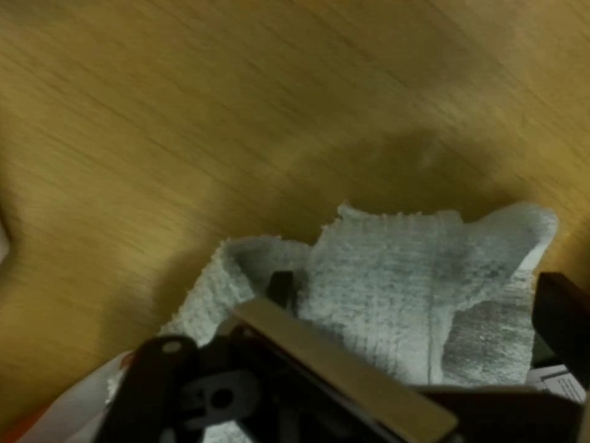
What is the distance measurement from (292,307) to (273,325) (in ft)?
0.110

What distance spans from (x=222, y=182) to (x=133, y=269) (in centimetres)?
5.7

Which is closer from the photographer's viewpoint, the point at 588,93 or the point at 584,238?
the point at 588,93

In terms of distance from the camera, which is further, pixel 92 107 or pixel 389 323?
pixel 92 107

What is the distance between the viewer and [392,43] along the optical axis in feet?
0.527

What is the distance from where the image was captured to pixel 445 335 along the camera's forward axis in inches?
6.08

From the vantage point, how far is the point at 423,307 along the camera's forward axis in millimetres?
152

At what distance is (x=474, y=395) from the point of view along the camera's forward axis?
0.091 metres

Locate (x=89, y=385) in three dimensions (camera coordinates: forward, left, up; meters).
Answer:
(0.218, 0.095, -0.076)

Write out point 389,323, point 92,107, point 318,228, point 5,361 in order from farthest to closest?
point 5,361 → point 318,228 → point 92,107 → point 389,323

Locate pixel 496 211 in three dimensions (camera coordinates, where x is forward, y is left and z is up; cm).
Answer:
(17.5, -8.0, 0.4)

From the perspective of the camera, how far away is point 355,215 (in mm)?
174

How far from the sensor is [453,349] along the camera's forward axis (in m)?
0.168

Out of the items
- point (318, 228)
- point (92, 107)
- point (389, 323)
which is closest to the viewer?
point (389, 323)

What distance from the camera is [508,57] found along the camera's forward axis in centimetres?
16.2

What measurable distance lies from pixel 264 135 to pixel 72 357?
0.141 meters

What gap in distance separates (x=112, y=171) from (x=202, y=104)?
45mm

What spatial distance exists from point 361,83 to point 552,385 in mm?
165

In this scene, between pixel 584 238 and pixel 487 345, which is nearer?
pixel 487 345

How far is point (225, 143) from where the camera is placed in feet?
0.578

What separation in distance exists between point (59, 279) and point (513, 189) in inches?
7.79

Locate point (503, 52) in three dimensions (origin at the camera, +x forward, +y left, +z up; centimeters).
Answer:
(16.2, -7.7, 6.3)

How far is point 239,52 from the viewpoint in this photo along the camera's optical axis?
0.162m
